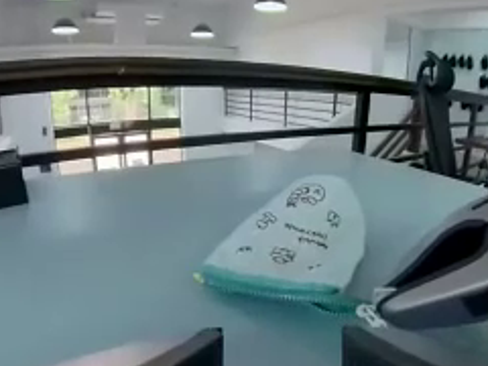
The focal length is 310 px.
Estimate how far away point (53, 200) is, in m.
0.484
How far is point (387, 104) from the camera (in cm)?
412.5
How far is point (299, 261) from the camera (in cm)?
28.0
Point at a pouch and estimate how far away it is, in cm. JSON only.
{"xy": [295, 236], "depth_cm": 29.8}
